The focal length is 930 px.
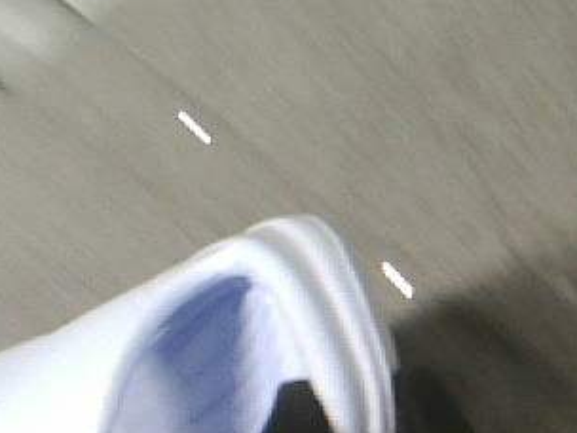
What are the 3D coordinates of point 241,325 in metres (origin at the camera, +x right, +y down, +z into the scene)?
(-0.008, 0.019, 0.165)

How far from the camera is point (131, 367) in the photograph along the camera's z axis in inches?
6.57

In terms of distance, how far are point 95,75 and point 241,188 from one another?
17.2 centimetres

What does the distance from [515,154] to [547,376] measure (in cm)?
7.3

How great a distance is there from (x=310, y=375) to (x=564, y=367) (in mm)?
137

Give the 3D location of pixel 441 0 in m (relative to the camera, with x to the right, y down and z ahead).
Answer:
(0.056, -0.078, 0.333)

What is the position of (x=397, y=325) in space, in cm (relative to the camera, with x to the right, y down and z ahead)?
(3.3, 3.3, 27.7)

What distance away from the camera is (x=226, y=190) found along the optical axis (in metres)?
0.373

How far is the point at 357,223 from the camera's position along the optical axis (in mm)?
311

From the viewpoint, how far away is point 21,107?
55.0cm

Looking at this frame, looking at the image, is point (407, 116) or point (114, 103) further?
point (114, 103)

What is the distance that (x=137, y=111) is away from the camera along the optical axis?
45.2cm

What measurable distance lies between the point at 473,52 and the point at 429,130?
31 millimetres

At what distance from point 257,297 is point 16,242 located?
1.105ft

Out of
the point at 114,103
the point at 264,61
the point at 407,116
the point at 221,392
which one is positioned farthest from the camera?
the point at 114,103

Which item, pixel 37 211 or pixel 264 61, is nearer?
pixel 264 61

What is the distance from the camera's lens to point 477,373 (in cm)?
24.8

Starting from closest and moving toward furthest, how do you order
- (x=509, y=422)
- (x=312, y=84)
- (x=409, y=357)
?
1. (x=509, y=422)
2. (x=409, y=357)
3. (x=312, y=84)

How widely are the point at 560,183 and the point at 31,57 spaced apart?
370mm

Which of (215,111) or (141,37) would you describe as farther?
(141,37)

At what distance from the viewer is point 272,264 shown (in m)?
0.136

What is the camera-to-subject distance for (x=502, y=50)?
0.299 meters

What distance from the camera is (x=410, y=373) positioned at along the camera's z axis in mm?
111
